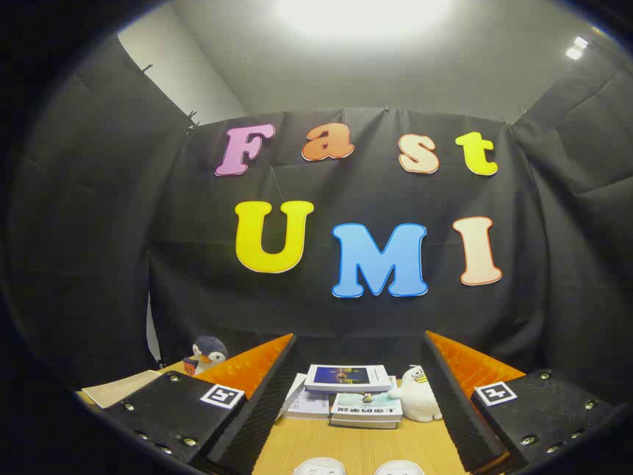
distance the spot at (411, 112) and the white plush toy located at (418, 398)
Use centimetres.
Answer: 139.0
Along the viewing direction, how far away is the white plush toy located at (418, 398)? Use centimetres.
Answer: 40.9
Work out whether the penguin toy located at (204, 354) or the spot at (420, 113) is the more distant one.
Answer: spot at (420, 113)
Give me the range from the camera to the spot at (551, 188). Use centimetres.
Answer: 62.3
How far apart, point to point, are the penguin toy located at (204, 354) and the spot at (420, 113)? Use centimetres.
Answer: 148.1
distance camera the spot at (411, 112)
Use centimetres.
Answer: 104.2
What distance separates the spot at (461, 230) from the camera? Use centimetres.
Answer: 82.6
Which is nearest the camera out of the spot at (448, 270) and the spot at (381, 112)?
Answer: spot at (448, 270)
